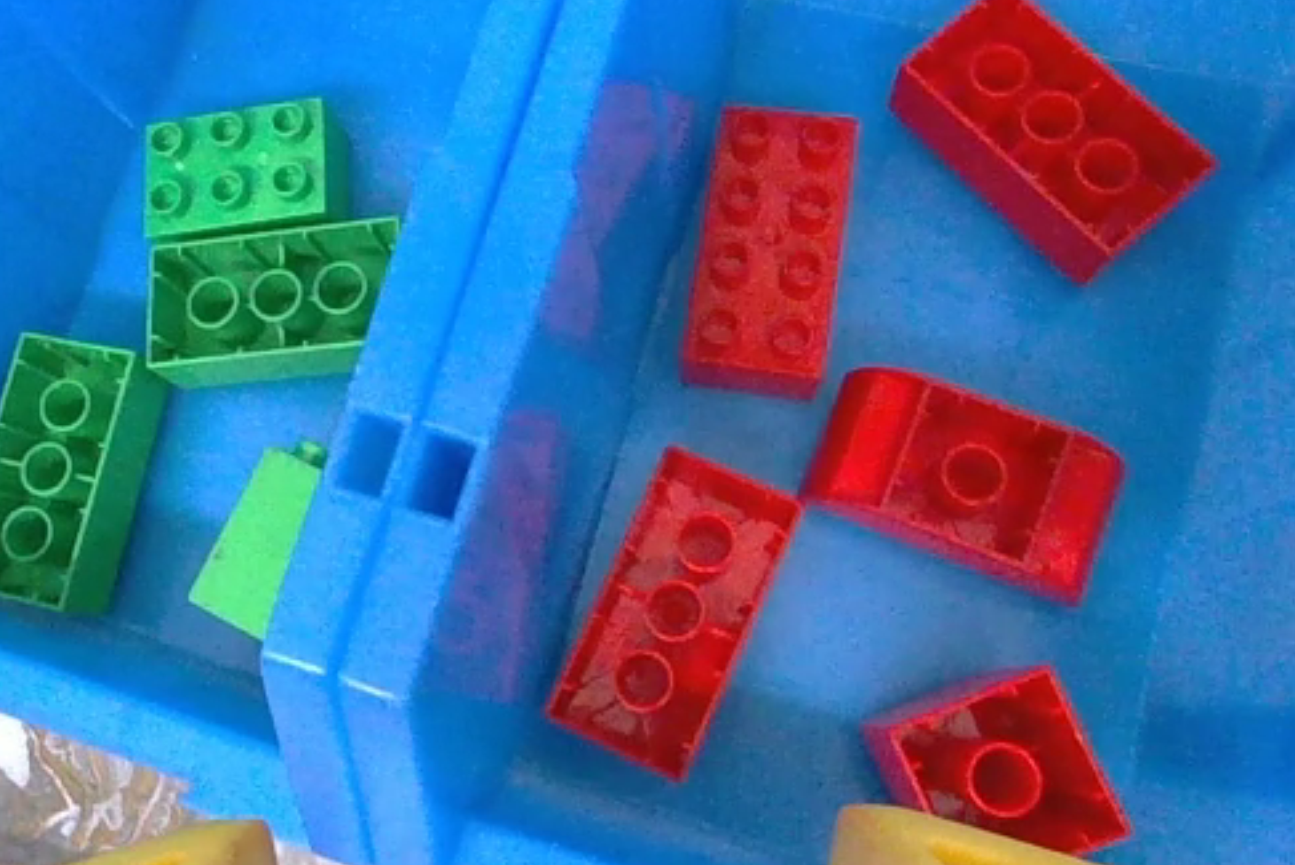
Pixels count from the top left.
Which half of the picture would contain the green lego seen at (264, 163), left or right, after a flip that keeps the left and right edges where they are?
left

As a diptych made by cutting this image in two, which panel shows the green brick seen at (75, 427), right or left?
left

